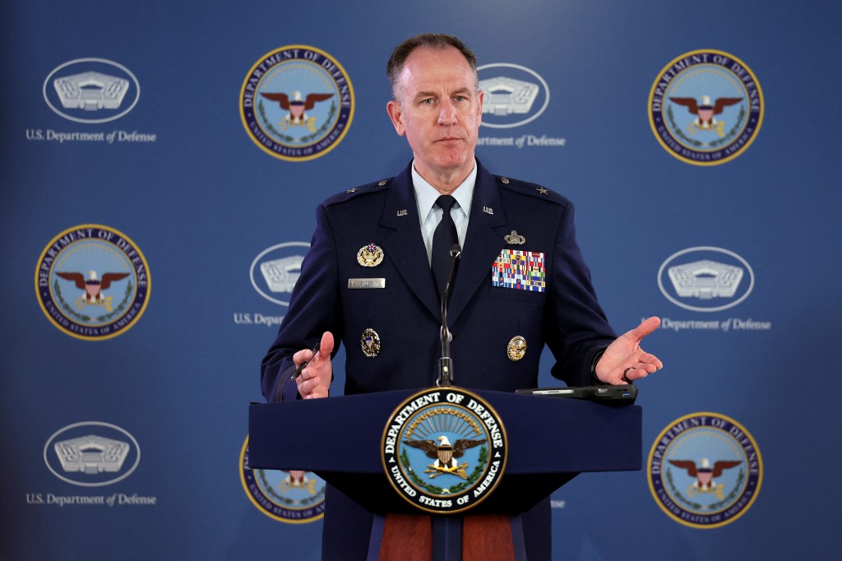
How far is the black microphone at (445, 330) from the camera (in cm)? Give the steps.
Edge pixels: (452, 245), (444, 387)
True size parallel to the image plane ≈ 25.1 cm
Apparent size = √((452 − 444)² + (387 − 245)²) = 142 px
Focal length ≈ 3770 px
Distance from the camera = focal length × true size / apparent size = 3770 × 25.1 / 142 = 666.4 cm
